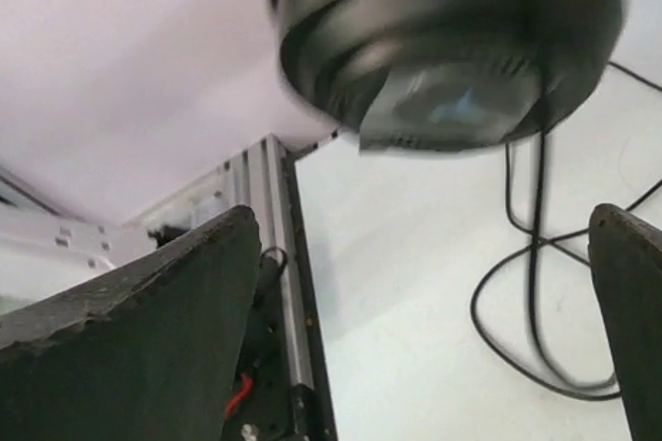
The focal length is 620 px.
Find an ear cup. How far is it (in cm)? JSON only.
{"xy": [424, 19], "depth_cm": 14.1}
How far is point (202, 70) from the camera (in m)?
0.735
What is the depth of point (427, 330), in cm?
50.9
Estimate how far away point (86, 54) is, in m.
0.688
